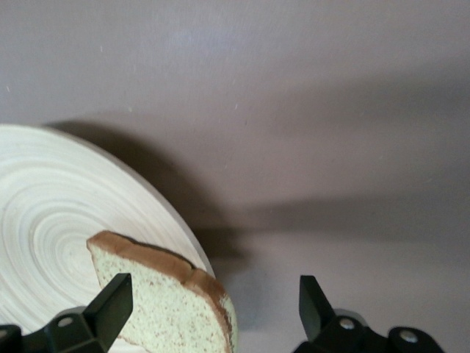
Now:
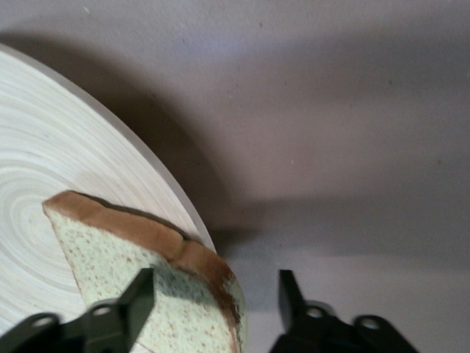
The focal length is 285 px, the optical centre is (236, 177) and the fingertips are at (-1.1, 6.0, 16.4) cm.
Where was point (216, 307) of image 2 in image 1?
[214, 318]
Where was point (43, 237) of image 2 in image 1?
[79, 267]
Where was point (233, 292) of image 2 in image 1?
[226, 306]
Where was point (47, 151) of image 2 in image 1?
[93, 202]
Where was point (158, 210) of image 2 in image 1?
[173, 247]
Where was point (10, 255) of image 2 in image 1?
[50, 281]
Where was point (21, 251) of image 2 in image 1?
[59, 278]
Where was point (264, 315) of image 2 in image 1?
[255, 333]
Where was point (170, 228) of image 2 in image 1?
[182, 260]
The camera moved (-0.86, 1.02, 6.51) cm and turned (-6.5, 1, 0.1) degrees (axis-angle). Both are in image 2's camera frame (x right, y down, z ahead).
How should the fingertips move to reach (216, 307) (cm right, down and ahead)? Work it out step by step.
Match in image 1: (214, 318)
Lens distortion: small
Corrected for the turn = (214, 318) rotated by (6.5, -1, -0.1) degrees = (210, 280)
Shift in y = 280 - 307 = -27 px
Pixels from centre = 280 - 177 = 103 px
Depth = (focal length * move down - pixels from centre * move ahead) / shift = (285 * 1.02 - 103 * 6.51) / (-27) = (290.7 - 670.53) / (-27) = -379.83 / (-27) = 14.1 cm
Right of the camera = (x - centre x) * depth / focal length = (216 - 236) * 14.1 / 285 = -1.0 cm
Down from the camera = (y - centre y) * depth / focal length = (307 - 177) * 14.1 / 285 = 6.4 cm
Offset = (right, down, depth) - fingertips = (-1.0, 6.4, 14.1) - (-1.1, 6.0, 16.4) = (0.1, 0.4, -2.3) cm
Would closing now pinch that exact spot? yes
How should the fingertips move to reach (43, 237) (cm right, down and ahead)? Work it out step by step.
Match in image 1: (79, 267)
Lens distortion: small
Corrected for the turn = (79, 267) rotated by (6.5, -1, -0.1) degrees = (77, 233)
Shift in x = 77 - 43 = 34 px
Pixels from centre = 77 - 236 = -159 px
Depth = (focal length * move right - pixels from centre * move ahead) / shift = (285 * (-0.86) - (-159) * 6.51) / 34 = (-245.1 - (-1035.09)) / 34 = 789.99 / 34 = 23.2 cm
Right of the camera ~ -16.0 cm
Down from the camera ~ 4.9 cm
Offset = (right, down, depth) - fingertips = (-16.0, 4.9, 23.2) - (-1.1, 6.0, 16.4) = (-14.9, -1.1, 6.8) cm
Would closing now pinch that exact spot? no
